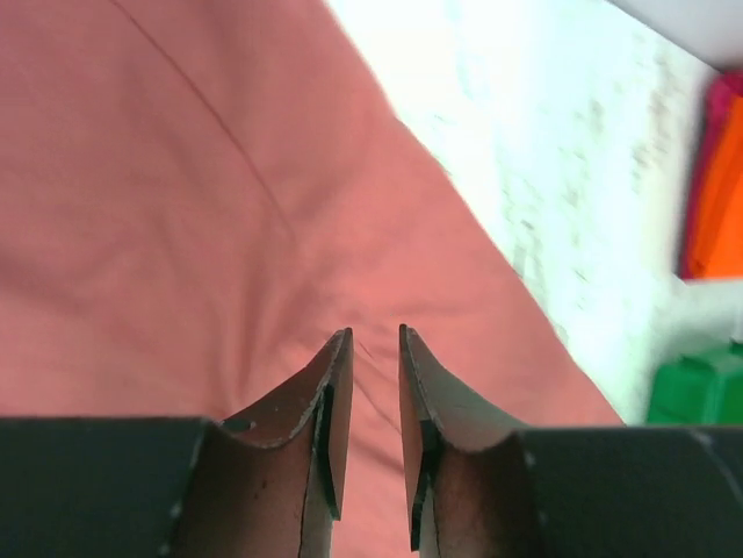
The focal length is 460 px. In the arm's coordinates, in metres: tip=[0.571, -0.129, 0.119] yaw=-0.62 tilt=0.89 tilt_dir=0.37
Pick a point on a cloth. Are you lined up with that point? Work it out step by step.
Cloth: at (221, 198)
Spot straight below the gripper: (267, 290)
Gap right in the picture ~ -0.023 m
Gap up in the picture ~ 0.045 m
Picture right, in the arm's axes = (cos(yaw), sin(yaw)) = (cos(-0.62), sin(-0.62)) = (0.814, -0.581)
Picture up, in the arm's axes = (-sin(yaw), cos(yaw)) = (0.581, 0.814)
Move = gap right * picture right + gap up * picture up = -0.023 * (0.814, -0.581) + 0.045 * (0.581, 0.814) = (0.007, 0.050) m
Target = tip + move = (0.571, -0.129) + (0.007, 0.050) = (0.578, -0.079) m
Length of the move = sqrt(0.007**2 + 0.050**2) = 0.050 m
Lined up (within 0.02 m)? 0.050 >= 0.02, so no
